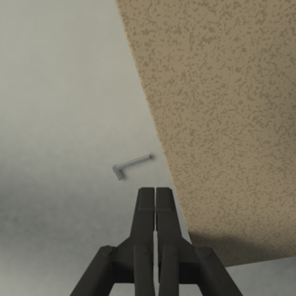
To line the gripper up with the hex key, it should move 2.2 cm to the left and 0.3 cm up.
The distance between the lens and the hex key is 17.8 cm.
